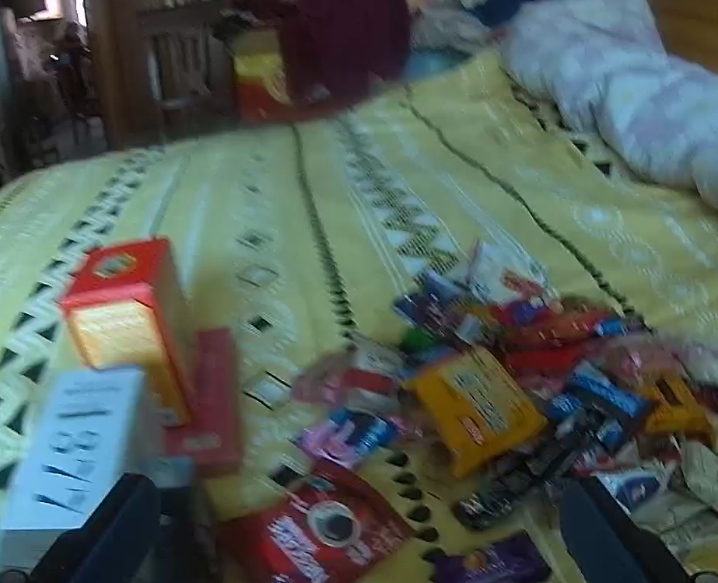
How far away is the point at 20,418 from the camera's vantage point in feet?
1.202

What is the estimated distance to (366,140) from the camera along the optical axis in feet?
3.359

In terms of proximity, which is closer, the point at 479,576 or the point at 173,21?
the point at 479,576

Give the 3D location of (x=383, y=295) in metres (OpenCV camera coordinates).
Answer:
(0.027, 0.004, 0.527)

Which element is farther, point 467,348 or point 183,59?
point 183,59

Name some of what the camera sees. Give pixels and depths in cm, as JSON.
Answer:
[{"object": "yellow packet", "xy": [476, 410], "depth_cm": 31.4}, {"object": "grey box", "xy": [81, 457], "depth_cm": 19.4}, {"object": "red coffee sachet", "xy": [318, 539], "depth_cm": 27.1}, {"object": "flat red pack", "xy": [213, 403], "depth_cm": 38.0}, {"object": "orange carton", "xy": [131, 325], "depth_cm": 29.4}, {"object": "purple wrapper", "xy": [488, 570], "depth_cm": 25.7}]

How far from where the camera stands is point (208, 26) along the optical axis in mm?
1605

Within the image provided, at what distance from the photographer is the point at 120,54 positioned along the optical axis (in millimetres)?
1632

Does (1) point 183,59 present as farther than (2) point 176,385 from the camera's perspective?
Yes

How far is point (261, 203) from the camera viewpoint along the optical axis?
2.446 feet

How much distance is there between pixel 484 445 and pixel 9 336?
1.785 ft

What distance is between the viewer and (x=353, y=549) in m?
0.270

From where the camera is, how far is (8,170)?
5.558 feet

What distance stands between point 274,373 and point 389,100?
1075mm

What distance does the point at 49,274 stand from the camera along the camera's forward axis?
0.593 metres

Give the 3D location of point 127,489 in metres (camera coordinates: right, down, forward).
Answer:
(-0.050, 0.041, 0.088)

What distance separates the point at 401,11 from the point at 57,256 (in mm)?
1319

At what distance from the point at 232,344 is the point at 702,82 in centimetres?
88.7
